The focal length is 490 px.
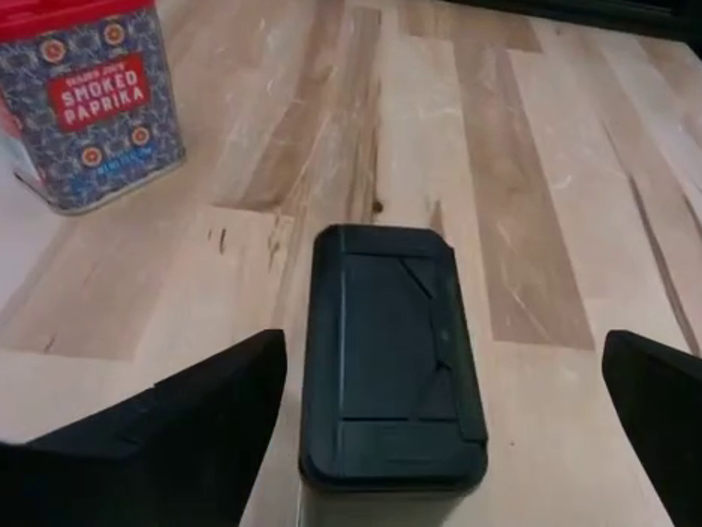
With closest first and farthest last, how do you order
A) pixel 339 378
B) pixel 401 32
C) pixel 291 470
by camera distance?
1. pixel 339 378
2. pixel 291 470
3. pixel 401 32

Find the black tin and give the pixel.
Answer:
(391,354)

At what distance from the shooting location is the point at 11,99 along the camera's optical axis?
0.182 meters

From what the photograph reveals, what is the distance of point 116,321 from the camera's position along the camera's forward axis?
0.635ft

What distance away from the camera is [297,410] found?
175 mm

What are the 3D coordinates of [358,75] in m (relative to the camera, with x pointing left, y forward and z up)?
(-0.006, 0.356, 0.137)

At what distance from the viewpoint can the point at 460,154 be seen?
299 millimetres

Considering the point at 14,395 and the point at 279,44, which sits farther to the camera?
the point at 279,44

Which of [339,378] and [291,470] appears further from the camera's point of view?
[291,470]

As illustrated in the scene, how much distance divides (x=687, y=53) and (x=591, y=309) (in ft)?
1.323

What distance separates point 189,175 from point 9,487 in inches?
9.12

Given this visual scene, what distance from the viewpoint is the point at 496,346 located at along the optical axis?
0.201m

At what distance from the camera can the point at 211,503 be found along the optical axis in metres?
0.076

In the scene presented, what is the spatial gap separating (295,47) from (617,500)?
14.00 inches

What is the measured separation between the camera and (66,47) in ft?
0.608

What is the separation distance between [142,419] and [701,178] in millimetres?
374

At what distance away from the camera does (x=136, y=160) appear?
0.779 feet

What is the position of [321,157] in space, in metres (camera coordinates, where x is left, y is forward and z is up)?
(0.016, 0.281, 0.061)
